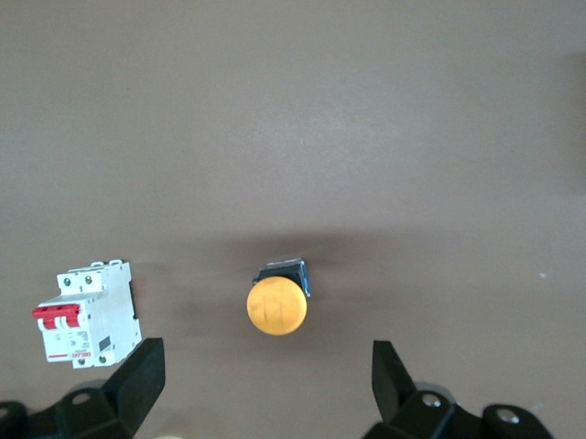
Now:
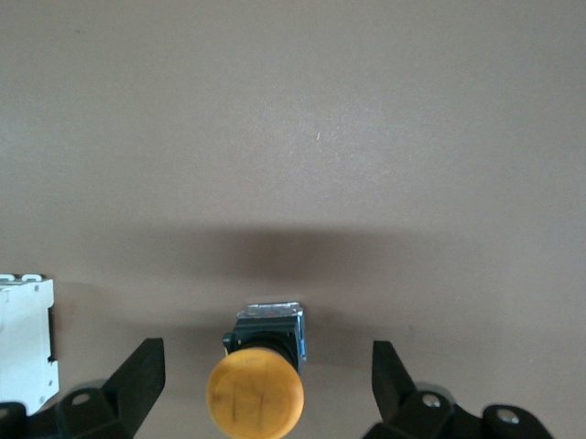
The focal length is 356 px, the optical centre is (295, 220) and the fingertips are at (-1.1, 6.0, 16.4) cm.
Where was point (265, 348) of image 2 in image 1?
[280, 276]
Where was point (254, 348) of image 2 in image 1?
[273, 277]
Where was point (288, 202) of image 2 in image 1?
[286, 189]
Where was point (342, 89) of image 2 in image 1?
[314, 106]
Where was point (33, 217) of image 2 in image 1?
[110, 220]
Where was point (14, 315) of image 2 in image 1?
[112, 285]
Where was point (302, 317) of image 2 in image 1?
[304, 265]
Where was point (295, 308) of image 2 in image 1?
[298, 260]
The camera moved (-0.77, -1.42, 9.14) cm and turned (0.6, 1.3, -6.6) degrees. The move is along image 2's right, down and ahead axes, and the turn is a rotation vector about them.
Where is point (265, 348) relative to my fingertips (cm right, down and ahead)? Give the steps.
Same point in image 1: (280, 276)
Lens distortion: small
With the camera's turn undone = (280, 276) rotated by (-0.6, -1.3, 6.6) degrees = (265, 277)
Parallax in y = 277 - 348 = -71 px
Pixels from centre = 277 - 220 = 57 px
Depth = (focal length · move down - pixels from centre · move ahead) / parallax = (356 · (-1.42) - 57 · 9.14) / (-71) = (-505.52 - 520.98) / (-71) = -1026.5 / (-71) = 14.5 cm
Right of the camera = (x - centre x) · depth / focal length = (265 - 295) · 14.5 / 356 = -1.2 cm
Down from the camera = (y - centre y) · depth / focal length = (348 - 220) · 14.5 / 356 = 5.2 cm
From the fingertips = (right, down, depth) - fingertips = (-1.2, 5.2, 14.5) - (-1.1, 6.0, 16.4) = (-0.1, -0.8, -1.9) cm
Is that point where the fingertips would close? yes
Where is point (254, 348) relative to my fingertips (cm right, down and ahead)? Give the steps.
Same point in image 1: (273, 277)
Lens distortion: small
With the camera's turn undone = (273, 277) rotated by (-0.6, -1.3, 6.6) degrees = (258, 278)
Parallax in y = 278 - 348 = -70 px
Pixels from centre = 278 - 220 = 58 px
Depth = (focal length · move down - pixels from centre · move ahead) / parallax = (356 · (-1.42) - 58 · 9.14) / (-70) = (-505.52 - 530.12) / (-70) = -1035.64 / (-70) = 14.8 cm
Right of the camera = (x - centre x) · depth / focal length = (254 - 295) · 14.8 / 356 = -1.7 cm
Down from the camera = (y - centre y) · depth / focal length = (348 - 220) · 14.8 / 356 = 5.3 cm
From the fingertips = (right, down, depth) - fingertips = (-1.7, 5.3, 14.8) - (-1.1, 6.0, 16.4) = (-0.6, -0.7, -1.6) cm
Is that point where the fingertips would close? yes
